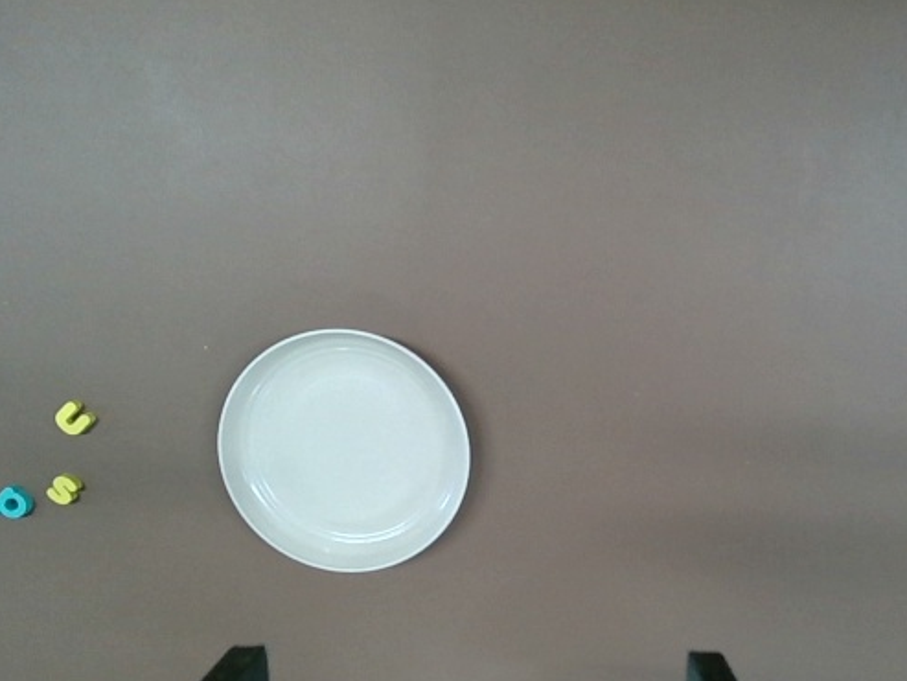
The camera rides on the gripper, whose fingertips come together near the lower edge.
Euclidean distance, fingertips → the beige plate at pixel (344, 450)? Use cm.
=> approximately 43.9 cm
